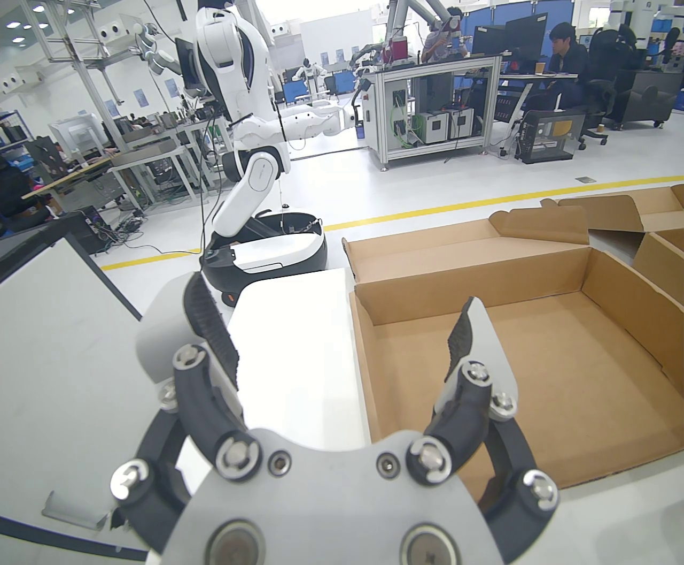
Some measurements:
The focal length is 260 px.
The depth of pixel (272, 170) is 119.6 cm.
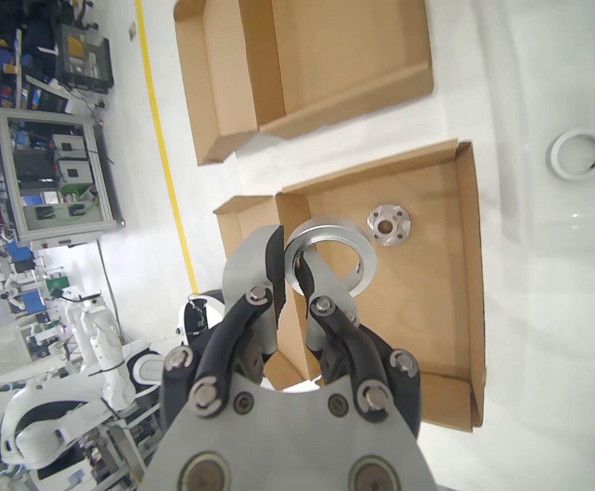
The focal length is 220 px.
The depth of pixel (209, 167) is 145.7 cm.
